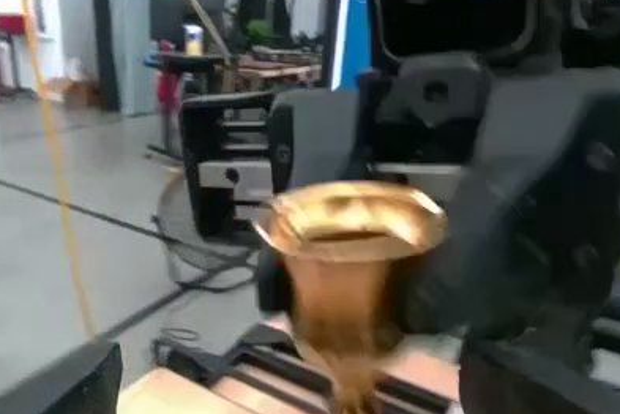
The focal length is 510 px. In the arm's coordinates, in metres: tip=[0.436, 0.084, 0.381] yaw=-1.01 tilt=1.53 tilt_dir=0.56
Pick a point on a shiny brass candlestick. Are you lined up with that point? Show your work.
Shiny brass candlestick: pixel (351, 231)
Where the gripper would land if lowered vertically: (284, 356)
Gap right in the image ~ 0.009 m
Gap up in the image ~ -0.003 m
Image right, in the arm's axes = (cos(yaw), sin(yaw)) = (cos(-1.01), sin(-1.01)) = (0.532, -0.847)
Image up, in the arm's axes = (-sin(yaw), cos(yaw)) = (0.847, 0.532)
Move = gap right * image right + gap up * image up = 0.009 * (0.532, -0.847) + (-0.003) * (0.847, 0.532) = (0.002, -0.009) m
Goal = tip + move = (0.436, 0.084) + (0.002, -0.009) = (0.438, 0.075) m
Length of the move = sqrt(0.002**2 + (-0.009)**2) = 0.009 m
Lined up (within 0.02 m)? 0.009 < 0.02, so yes
